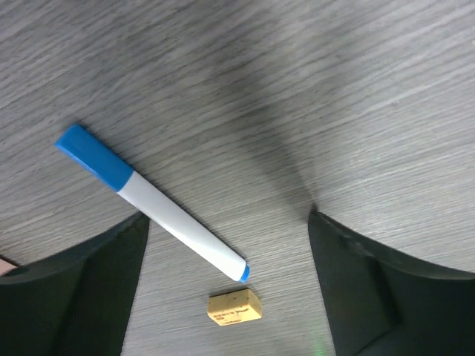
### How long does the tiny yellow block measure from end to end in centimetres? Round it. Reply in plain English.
The longest side of the tiny yellow block is approximately 4 cm.

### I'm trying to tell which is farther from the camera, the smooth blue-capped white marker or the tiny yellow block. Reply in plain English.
Comparing how far the smooth blue-capped white marker and the tiny yellow block are from the camera, the farther is the tiny yellow block.

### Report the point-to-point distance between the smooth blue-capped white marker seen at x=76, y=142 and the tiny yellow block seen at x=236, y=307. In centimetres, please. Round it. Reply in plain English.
The smooth blue-capped white marker seen at x=76, y=142 and the tiny yellow block seen at x=236, y=307 sit about 14 cm from each other.

